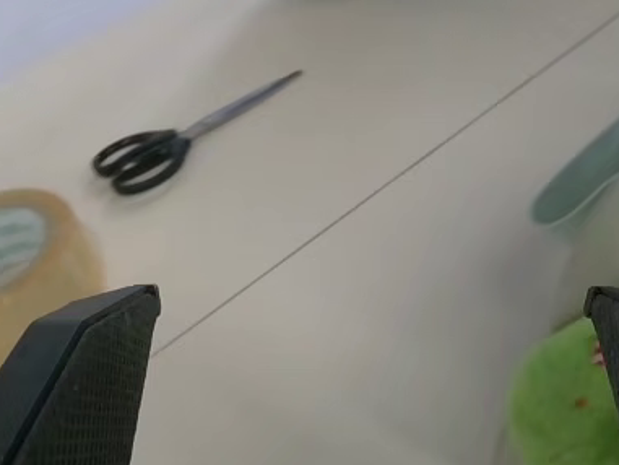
the black scissors located at 186,137 observed depth: 44.3 cm.
measured depth of point 251,73: 50.0 cm.
point 212,319 or point 229,152 farther away: Point 229,152.
additional distance point 85,168 beyond point 254,285: 10.9 cm.
point 174,184 depth (from camera): 41.9 cm.
sensor-to-point 114,447 distance: 7.9 cm.
